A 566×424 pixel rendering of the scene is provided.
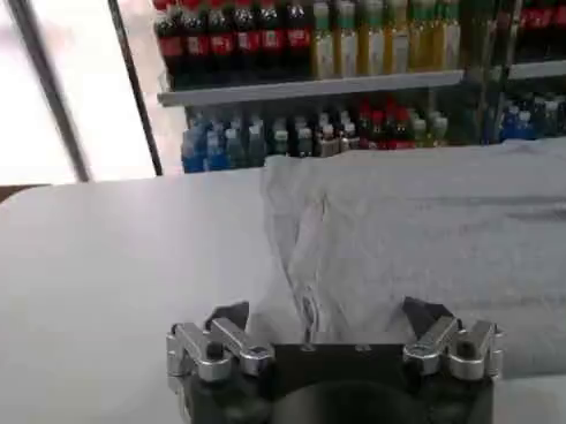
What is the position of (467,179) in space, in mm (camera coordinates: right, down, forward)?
(174, -31, 347)

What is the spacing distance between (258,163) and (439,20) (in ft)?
2.191

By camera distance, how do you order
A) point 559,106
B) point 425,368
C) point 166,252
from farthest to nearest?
point 559,106 > point 166,252 > point 425,368

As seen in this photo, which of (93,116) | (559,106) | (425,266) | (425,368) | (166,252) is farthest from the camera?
(93,116)

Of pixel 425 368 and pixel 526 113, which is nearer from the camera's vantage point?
pixel 425 368

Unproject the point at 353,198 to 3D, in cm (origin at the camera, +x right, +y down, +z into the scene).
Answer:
(6.2, -1.2, 33.3)

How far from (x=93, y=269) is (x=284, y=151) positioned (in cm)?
96.0

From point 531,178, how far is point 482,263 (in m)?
0.151

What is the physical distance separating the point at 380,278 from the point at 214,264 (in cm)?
11.5

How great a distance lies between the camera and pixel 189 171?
1233 millimetres

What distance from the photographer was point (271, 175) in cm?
39.0

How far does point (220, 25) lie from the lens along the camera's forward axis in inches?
41.20

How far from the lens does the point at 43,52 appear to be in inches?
66.55

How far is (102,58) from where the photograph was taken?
170.9cm

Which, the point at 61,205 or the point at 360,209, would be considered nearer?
the point at 360,209

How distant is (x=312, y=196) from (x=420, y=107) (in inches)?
44.17

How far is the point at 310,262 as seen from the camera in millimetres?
262

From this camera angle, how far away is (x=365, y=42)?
1.065 m

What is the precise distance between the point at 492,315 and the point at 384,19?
3.492ft

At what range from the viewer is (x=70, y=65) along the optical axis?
5.668 ft

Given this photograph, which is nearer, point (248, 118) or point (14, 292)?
point (14, 292)

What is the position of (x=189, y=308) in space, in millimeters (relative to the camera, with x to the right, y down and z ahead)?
(-57, 59, 235)

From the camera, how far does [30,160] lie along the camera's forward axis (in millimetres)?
1960
